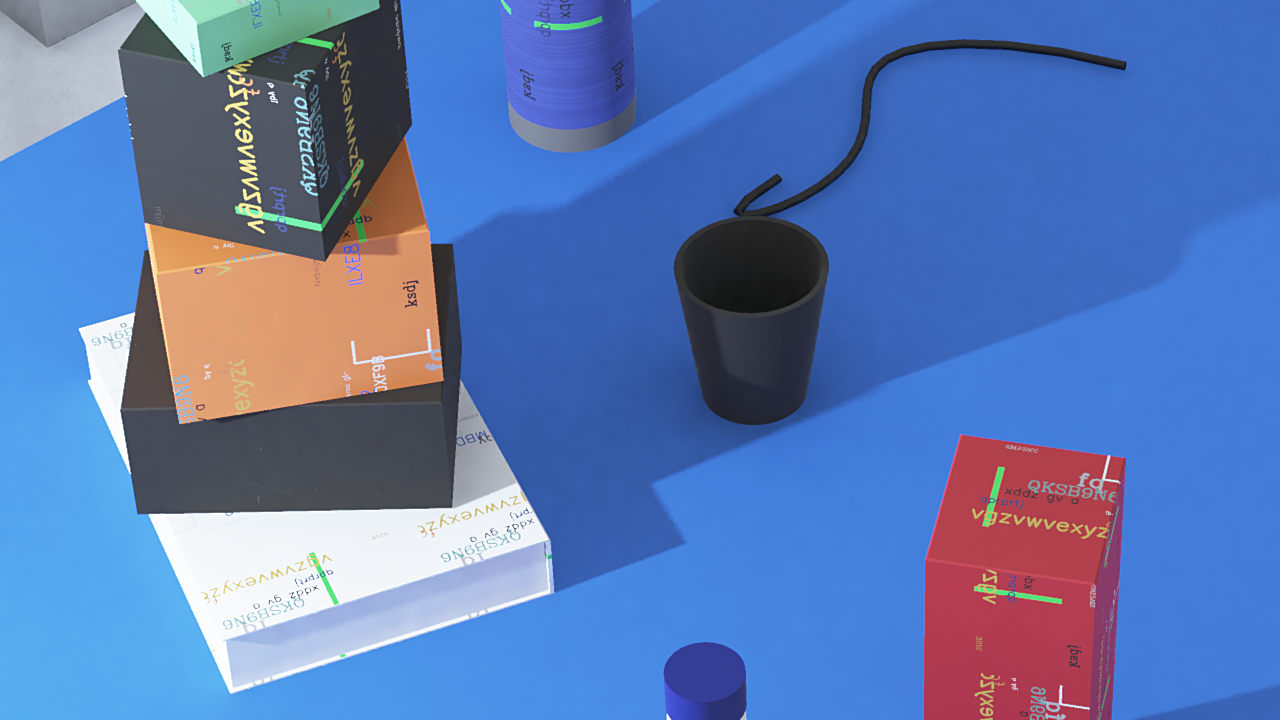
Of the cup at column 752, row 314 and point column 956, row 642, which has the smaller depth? Point column 956, row 642
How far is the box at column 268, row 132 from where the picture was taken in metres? 1.72 metres
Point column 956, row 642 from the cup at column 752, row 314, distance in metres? 0.30 metres
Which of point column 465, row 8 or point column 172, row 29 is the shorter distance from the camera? Point column 172, row 29
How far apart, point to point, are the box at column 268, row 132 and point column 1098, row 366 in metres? 0.46 metres
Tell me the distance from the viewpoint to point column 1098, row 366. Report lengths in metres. 1.97 metres
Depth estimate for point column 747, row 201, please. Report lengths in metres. 2.06 metres
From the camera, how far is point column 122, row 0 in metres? 3.52 metres
